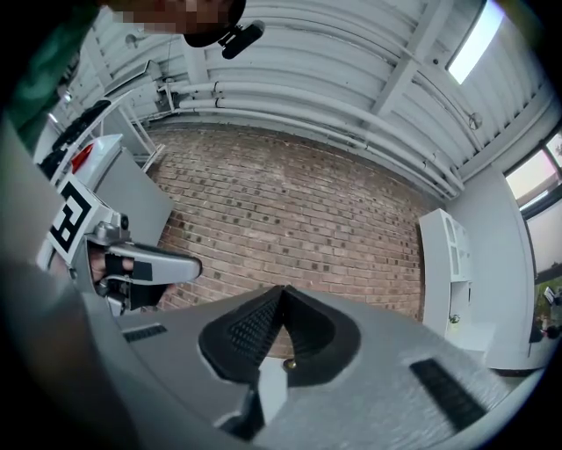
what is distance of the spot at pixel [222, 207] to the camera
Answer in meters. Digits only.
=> 0.853
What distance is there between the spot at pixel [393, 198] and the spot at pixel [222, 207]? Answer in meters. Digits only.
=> 1.573
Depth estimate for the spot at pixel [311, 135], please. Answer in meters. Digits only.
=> 1.266
